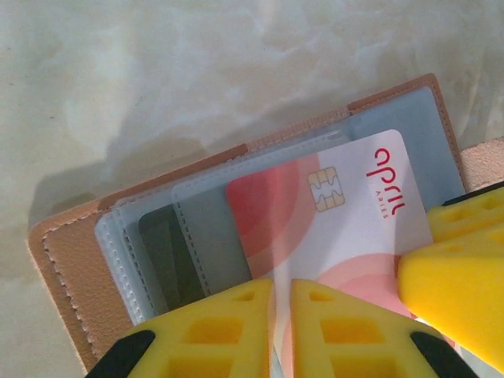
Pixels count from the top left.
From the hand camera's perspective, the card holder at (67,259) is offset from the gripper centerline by 2 cm up.
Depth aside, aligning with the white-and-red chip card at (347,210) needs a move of 2 cm to the right and 2 cm up.
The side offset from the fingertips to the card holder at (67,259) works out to 5 cm to the left.
